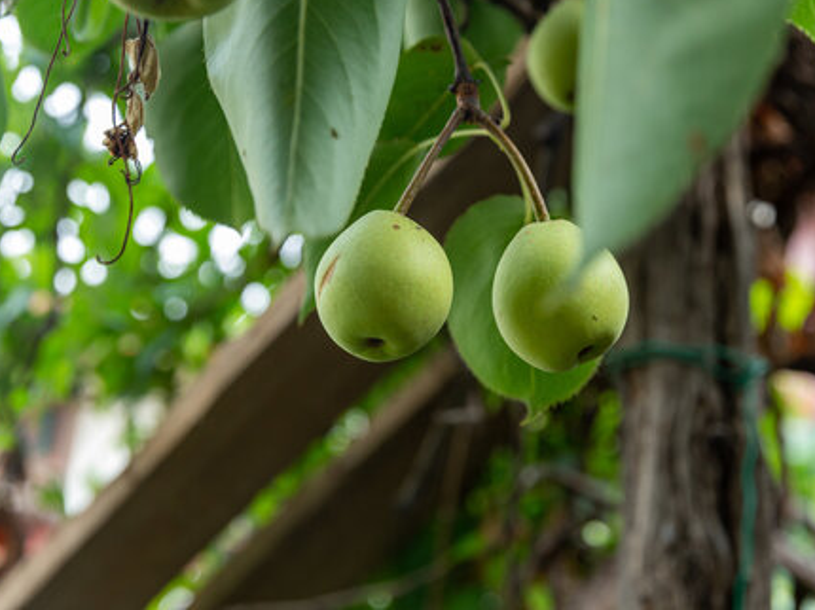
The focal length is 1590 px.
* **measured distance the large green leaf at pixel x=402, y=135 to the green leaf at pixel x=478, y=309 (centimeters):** 6
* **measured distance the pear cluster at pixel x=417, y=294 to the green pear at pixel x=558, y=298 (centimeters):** 3
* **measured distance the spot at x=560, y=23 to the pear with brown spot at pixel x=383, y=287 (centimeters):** 20
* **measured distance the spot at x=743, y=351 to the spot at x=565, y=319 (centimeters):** 33
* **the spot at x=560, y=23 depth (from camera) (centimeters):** 54
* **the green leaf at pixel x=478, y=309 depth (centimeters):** 43
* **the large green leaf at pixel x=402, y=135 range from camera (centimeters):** 46
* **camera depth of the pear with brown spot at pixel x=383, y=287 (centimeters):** 37
